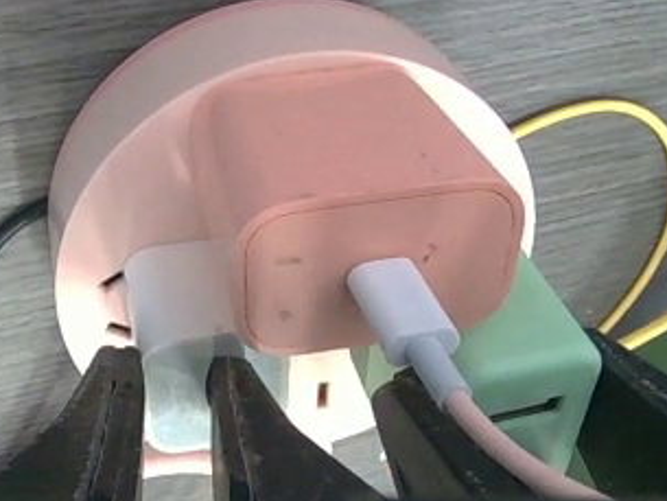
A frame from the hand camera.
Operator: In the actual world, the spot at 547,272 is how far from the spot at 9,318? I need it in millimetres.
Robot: 163 mm.
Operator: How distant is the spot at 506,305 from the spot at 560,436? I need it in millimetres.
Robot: 24 mm.
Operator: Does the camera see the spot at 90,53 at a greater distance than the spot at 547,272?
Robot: Nope.
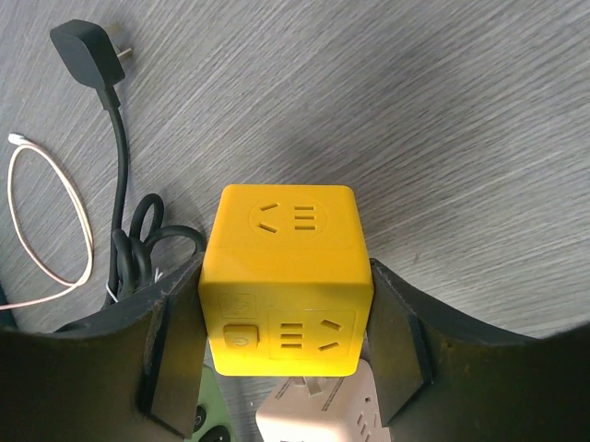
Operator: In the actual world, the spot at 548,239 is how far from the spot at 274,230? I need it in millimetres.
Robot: 122 mm.
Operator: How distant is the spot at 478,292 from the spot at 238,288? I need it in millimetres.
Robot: 127 mm.
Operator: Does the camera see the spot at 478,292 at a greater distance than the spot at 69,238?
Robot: Nope.
